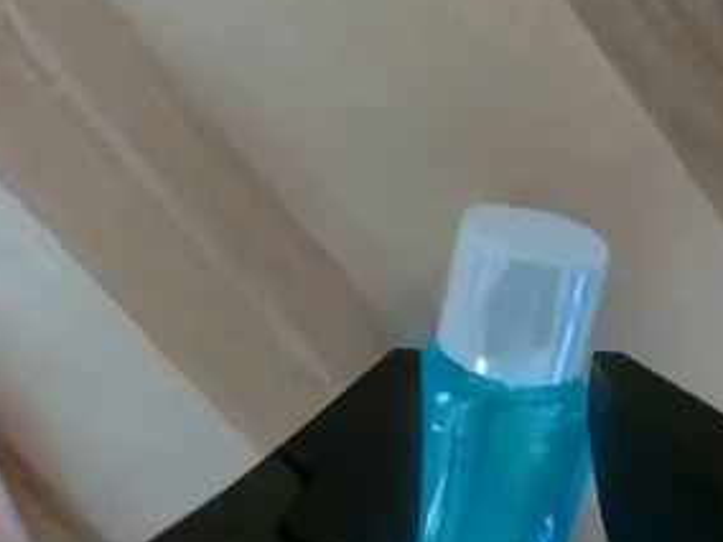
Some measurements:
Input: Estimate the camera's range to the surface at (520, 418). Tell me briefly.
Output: I'd say 12.8 cm.
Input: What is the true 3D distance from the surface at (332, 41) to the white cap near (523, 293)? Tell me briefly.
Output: Just about 4.8 cm.
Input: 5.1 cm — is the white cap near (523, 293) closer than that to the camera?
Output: no
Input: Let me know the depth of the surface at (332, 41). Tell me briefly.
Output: Around 12.6 cm.
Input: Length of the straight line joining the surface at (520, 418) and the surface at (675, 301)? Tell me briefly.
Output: It's about 3.3 cm.
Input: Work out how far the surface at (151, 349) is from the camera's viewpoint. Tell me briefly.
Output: Somewhere near 15.1 cm.
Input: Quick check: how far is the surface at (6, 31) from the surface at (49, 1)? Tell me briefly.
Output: About 0.9 cm, straight-line.
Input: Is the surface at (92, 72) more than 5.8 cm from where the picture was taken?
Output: yes
